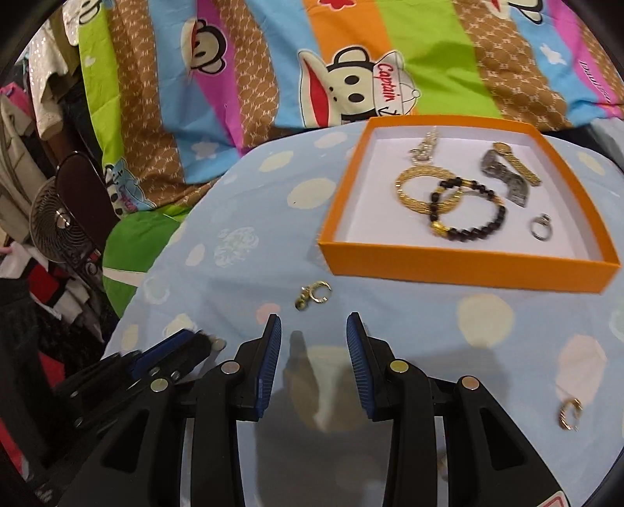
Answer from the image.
camera to the point at (431, 147) distance pls
Answer: 208 mm
How far away from the viewer does the point at (270, 139) sit?
Answer: 446 mm
Roughly how far is the point at (264, 78) from the point at (242, 254) in the actual scene?
Answer: 434 mm
In terms of depth, which comes first from the camera: the point at (500, 204) or the point at (264, 78)?
Answer: The point at (500, 204)
What's the z-distance of the point at (495, 194) from the camera?
Answer: 149 mm
